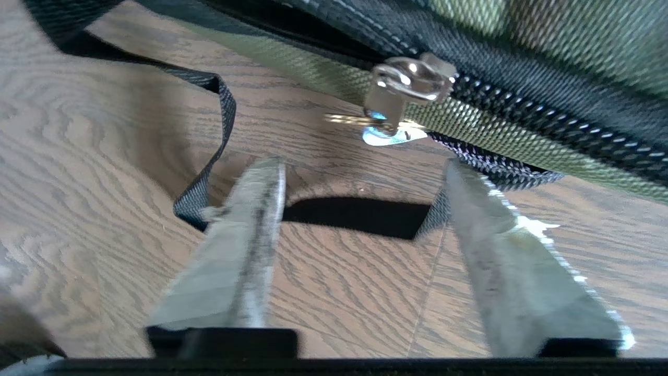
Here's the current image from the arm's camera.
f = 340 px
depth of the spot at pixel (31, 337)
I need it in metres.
approx. 0.388 m

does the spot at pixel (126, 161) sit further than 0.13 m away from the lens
yes

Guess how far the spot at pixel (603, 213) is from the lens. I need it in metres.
approx. 0.192 m

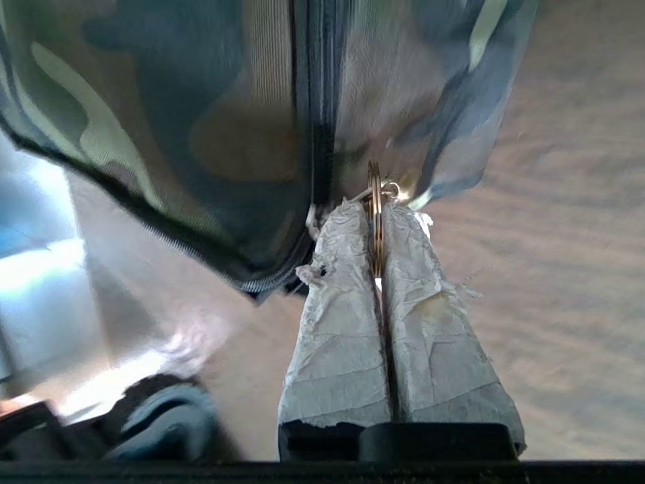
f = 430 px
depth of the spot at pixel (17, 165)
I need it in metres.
approx. 0.996 m

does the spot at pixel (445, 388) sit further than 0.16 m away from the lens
no

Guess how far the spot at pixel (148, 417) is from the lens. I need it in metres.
approx. 0.578 m

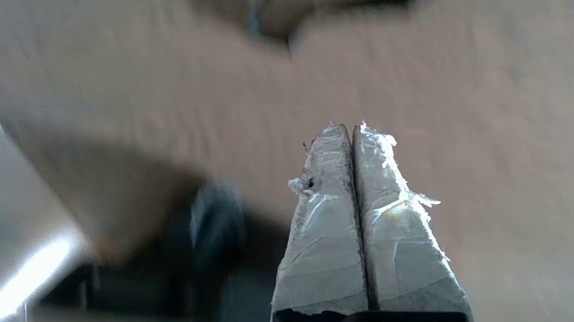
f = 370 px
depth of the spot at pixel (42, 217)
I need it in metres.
approx. 0.785 m

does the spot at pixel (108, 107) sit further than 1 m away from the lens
no

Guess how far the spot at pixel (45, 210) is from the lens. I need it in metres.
approx. 0.770 m

